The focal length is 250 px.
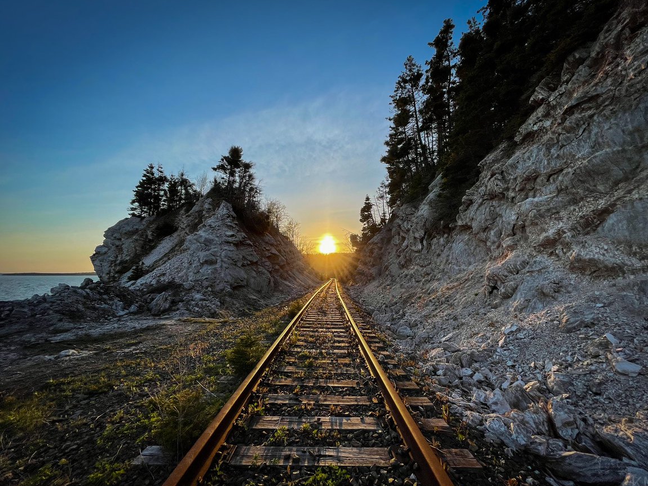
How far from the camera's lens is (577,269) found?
6018 millimetres

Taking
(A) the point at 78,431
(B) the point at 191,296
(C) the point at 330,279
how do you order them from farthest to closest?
(C) the point at 330,279
(B) the point at 191,296
(A) the point at 78,431

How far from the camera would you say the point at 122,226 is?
31.9 m

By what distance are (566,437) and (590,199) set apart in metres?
6.71

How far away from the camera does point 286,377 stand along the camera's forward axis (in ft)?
16.0

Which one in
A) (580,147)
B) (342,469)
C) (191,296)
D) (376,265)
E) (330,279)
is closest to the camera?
(342,469)

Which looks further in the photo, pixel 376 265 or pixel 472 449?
pixel 376 265

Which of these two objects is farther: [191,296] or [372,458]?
[191,296]

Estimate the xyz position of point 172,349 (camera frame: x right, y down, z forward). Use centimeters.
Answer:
(-421, 296, 707)

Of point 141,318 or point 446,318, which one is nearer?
point 446,318

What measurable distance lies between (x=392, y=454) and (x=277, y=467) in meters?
1.25

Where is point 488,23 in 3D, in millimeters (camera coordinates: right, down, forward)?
(10690, -14271, 16048)

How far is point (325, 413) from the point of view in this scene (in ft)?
12.0

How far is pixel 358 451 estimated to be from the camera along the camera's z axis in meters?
2.82

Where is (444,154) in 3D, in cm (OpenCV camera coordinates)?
(1052, -777, 2169)

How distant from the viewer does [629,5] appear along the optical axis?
24.0 feet

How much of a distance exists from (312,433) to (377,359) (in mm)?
2971

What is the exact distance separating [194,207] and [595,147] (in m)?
29.4

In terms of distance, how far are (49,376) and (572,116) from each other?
15.4 meters

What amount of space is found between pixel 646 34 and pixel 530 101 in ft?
11.6

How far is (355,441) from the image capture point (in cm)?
305

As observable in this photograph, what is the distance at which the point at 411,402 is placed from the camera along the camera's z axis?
3.93 m

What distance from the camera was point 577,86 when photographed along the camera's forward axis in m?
8.20
